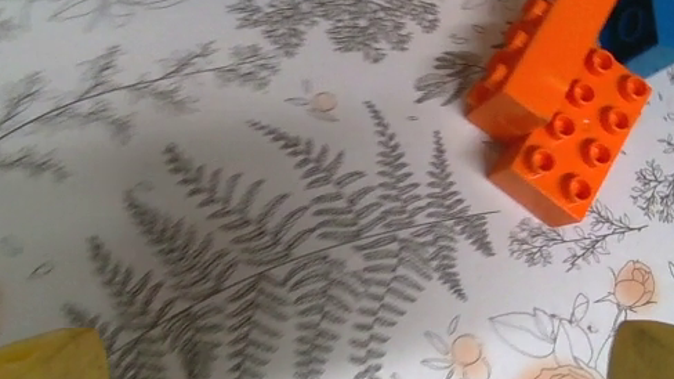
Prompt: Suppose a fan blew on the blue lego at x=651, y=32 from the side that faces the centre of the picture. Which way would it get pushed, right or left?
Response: right

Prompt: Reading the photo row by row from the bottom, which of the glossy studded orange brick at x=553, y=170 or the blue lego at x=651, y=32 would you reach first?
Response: the glossy studded orange brick

